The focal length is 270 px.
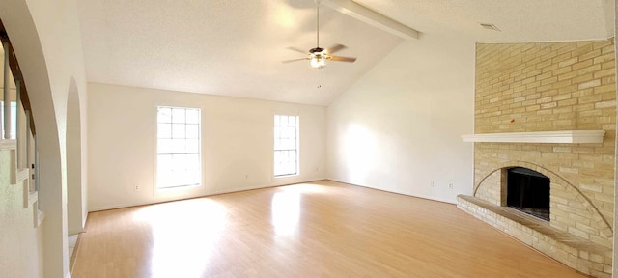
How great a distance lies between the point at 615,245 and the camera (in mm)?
513

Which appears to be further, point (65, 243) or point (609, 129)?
point (609, 129)

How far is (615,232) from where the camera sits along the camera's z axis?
0.52m

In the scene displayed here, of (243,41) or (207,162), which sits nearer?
(243,41)

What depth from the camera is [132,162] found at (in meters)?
5.45

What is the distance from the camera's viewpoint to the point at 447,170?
5766mm

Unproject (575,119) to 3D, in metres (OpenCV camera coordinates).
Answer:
(3.39, -0.25, 3.38)

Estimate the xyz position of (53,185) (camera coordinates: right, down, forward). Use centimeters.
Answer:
(-212, 39, 220)

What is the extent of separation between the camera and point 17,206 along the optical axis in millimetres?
1621

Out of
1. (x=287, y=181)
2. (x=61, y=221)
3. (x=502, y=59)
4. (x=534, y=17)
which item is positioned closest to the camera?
(x=61, y=221)

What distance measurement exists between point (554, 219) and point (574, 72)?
6.35 feet

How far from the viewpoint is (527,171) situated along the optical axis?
414 cm

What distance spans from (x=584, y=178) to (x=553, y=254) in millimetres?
997

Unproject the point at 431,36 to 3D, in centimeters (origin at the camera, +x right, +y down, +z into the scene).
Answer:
(257, -216, 558)

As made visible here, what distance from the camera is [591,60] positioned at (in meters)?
3.18

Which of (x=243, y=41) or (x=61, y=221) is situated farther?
(x=243, y=41)

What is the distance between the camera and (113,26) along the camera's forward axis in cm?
390

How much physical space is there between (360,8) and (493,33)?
2.03 metres

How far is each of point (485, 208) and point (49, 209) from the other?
5619 millimetres

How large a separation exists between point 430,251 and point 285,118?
570cm

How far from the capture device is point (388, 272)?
2.80 metres

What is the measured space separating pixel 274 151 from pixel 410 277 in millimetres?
5609

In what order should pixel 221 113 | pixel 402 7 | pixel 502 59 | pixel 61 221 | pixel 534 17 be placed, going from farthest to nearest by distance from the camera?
1. pixel 221 113
2. pixel 502 59
3. pixel 402 7
4. pixel 534 17
5. pixel 61 221
